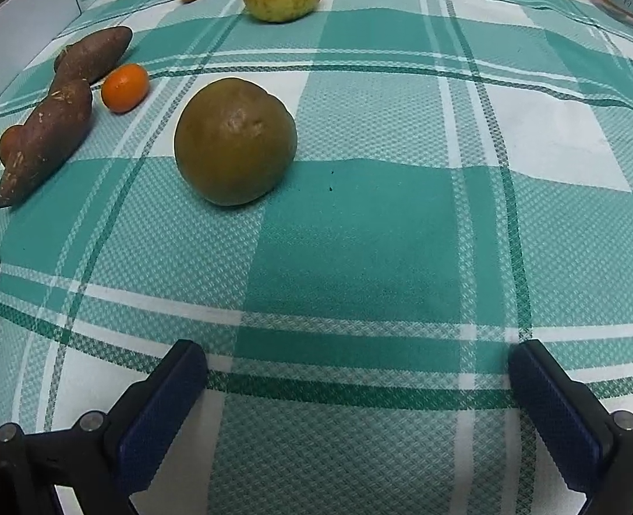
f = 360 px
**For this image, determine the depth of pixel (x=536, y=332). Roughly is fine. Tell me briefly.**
Roughly 106 mm from the viewpoint.

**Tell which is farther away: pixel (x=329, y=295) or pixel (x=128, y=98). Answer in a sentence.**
The farther one is pixel (x=128, y=98).

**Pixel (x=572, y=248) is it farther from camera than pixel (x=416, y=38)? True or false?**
False.

